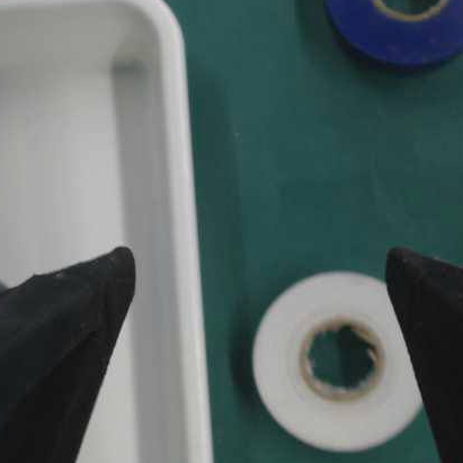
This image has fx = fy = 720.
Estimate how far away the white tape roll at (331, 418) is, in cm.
30.7
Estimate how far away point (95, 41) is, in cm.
32.6
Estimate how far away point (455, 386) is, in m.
0.132
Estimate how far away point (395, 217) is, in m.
0.327
